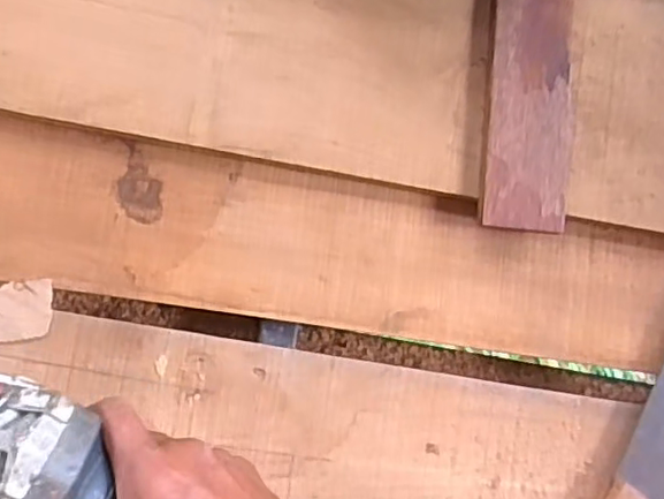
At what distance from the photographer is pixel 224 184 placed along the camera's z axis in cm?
52.9

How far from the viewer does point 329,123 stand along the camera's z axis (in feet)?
1.74

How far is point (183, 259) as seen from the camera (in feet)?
1.70

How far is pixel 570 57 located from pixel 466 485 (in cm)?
33.7

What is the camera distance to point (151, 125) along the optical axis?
20.22 inches

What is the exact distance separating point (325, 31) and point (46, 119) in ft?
0.72

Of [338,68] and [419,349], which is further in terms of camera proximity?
[419,349]

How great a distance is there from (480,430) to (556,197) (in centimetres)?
18.5

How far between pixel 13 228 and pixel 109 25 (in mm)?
165

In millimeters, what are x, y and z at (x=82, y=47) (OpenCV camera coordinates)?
(-184, -147, 510)

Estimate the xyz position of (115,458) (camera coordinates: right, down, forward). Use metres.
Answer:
(-0.102, 0.098, 0.321)

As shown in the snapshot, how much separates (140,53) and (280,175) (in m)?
0.14

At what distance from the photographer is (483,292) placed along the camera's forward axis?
21.40 inches

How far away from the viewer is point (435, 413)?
1.718ft

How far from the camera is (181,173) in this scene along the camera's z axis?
0.53 meters

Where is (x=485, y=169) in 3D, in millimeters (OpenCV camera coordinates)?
(115, -59, 529)

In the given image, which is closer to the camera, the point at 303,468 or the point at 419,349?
the point at 303,468

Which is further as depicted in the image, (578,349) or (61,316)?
(578,349)

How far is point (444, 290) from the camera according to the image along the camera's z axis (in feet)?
1.77

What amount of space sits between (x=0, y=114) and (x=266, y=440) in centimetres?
31.1

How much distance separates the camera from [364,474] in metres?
0.51
